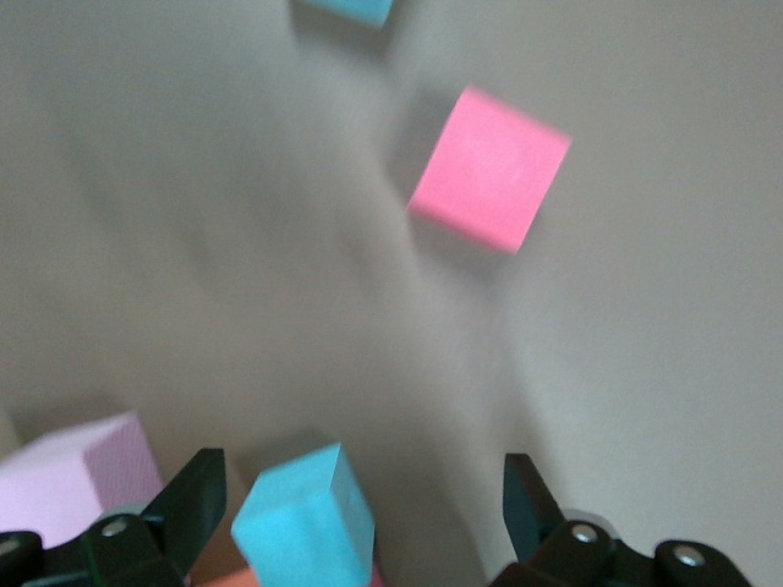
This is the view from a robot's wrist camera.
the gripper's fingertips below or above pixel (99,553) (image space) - Above.
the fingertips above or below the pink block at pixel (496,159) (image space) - Below.
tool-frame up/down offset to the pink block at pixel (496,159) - Up: 124 mm.
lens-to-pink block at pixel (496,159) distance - 232 mm.
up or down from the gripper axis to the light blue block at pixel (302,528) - Down.
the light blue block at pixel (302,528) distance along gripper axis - 83 mm.
